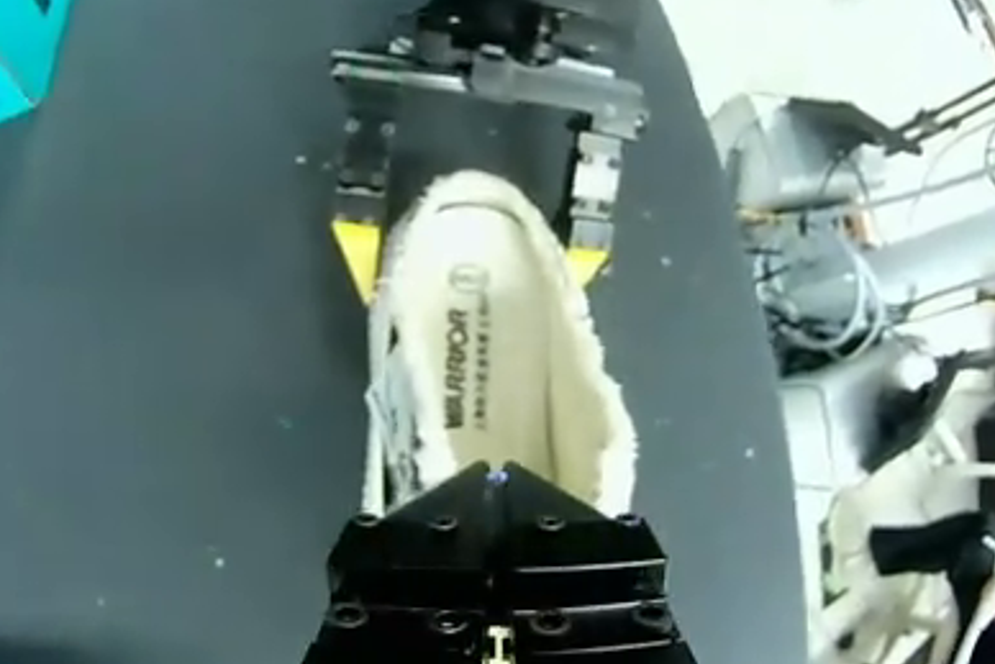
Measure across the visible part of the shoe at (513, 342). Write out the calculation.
Actual size ≈ 8.6 cm
Edge pixels: (370, 342), (598, 342)
Size in the image = 598 - 370 = 228 px
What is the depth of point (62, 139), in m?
0.220
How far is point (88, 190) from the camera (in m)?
0.220
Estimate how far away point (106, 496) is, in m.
0.192
